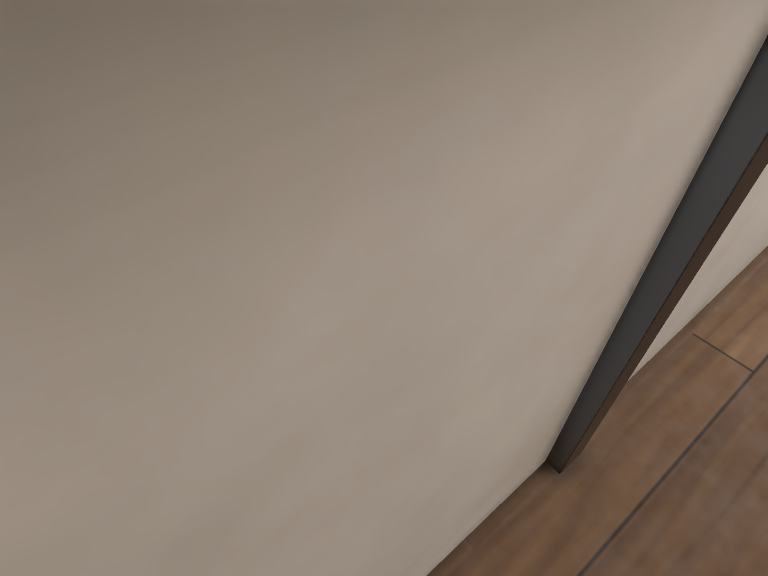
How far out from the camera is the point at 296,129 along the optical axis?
12.2 cm

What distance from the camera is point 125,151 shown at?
0.099 m

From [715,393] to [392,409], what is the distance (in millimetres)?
872

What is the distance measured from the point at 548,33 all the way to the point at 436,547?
61.9 centimetres

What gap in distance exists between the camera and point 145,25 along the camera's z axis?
0.088m

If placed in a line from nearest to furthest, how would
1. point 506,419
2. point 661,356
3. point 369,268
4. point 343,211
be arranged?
point 343,211, point 369,268, point 506,419, point 661,356

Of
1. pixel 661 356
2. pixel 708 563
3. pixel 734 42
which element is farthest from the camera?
pixel 661 356

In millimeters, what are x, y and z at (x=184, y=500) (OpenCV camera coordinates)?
(-79, 84, 186)

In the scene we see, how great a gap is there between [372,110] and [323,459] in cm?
18.0

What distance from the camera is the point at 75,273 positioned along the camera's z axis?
0.350ft

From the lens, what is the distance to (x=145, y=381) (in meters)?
0.138

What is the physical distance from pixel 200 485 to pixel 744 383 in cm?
102.9

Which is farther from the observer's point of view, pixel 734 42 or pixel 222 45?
pixel 734 42

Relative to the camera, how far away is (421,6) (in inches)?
4.89

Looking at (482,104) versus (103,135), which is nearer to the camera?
(103,135)

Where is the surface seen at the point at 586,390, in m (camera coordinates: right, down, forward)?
(0.267, 0.135, 0.622)

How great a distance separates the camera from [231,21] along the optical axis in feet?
0.319

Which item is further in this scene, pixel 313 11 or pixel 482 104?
pixel 482 104

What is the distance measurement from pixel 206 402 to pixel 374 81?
116mm

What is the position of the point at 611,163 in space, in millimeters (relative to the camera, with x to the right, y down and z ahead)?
(126, -69, 261)

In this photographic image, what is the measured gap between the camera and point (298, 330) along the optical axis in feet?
0.558

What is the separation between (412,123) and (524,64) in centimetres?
5.2

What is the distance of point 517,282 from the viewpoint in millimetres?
274
